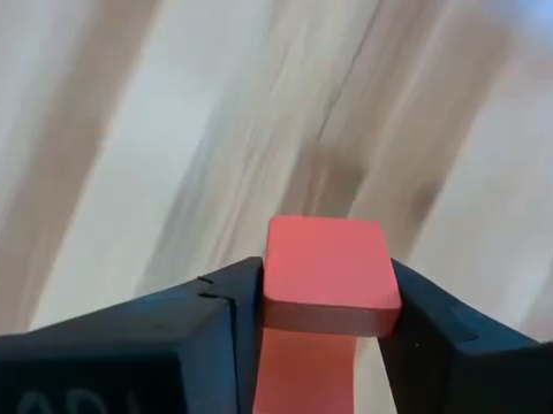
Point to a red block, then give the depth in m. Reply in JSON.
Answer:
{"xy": [326, 267], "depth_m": 0.090}

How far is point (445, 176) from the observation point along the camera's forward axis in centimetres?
21.4

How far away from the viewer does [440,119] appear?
0.690ft

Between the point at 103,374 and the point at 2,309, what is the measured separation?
8.19 inches

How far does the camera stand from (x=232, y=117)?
198 millimetres

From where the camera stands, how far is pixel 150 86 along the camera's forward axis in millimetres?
192

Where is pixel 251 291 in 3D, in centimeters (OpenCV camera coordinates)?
(-0.5, 1.8, 8.1)

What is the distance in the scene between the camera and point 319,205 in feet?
0.682

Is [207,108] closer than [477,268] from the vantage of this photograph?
Yes

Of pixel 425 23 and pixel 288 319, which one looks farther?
pixel 425 23

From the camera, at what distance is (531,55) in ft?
0.697

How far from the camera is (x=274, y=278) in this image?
0.088 m

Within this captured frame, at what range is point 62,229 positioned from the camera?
0.638ft

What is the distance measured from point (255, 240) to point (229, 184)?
0.111 ft

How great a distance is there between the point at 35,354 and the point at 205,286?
42mm

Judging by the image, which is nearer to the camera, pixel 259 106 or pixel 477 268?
pixel 259 106

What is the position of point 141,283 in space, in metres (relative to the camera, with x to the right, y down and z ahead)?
(-0.073, 0.041, 0.202)

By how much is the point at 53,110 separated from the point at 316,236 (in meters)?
0.162
